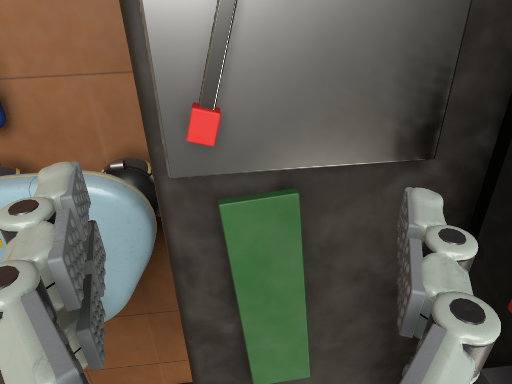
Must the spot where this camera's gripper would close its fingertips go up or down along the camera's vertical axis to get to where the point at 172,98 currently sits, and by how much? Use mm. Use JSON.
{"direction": "up", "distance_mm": 84}

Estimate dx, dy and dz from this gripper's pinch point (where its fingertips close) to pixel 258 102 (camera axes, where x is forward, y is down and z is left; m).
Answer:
(0.172, -0.083, -0.006)

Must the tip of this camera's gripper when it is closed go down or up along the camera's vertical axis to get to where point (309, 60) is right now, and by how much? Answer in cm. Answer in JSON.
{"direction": "up", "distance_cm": 11.4}

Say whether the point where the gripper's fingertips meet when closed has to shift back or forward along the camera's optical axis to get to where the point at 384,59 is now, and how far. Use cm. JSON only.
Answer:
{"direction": "forward", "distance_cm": 16.4}

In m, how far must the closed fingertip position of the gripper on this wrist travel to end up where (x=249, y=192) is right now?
0.225

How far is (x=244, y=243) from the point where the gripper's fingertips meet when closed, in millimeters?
246

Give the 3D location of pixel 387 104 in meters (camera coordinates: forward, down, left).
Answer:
(0.330, -0.078, -0.117)

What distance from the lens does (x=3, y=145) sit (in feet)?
3.440

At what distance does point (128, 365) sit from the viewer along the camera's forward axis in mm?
1570

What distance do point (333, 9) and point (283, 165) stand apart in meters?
0.136

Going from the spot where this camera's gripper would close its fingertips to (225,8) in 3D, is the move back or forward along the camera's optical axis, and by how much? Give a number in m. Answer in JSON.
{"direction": "forward", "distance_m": 0.123}

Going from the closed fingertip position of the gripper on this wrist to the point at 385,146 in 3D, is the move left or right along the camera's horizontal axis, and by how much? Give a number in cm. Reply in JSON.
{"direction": "right", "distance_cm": 12.6}

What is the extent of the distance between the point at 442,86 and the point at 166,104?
0.787ft

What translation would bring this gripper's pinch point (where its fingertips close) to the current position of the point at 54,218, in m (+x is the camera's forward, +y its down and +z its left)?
(-0.036, 0.001, 0.056)

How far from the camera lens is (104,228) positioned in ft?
3.000

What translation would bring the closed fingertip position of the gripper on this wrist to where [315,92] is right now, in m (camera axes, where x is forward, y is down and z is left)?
(0.172, -0.092, -0.054)

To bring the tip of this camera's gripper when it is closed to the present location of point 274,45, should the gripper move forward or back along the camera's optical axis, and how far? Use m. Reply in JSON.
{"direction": "forward", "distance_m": 0.150}

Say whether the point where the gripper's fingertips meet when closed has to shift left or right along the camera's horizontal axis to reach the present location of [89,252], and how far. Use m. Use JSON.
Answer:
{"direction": "left", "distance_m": 0.055}

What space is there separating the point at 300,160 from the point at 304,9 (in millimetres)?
128

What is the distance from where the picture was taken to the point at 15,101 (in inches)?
39.08
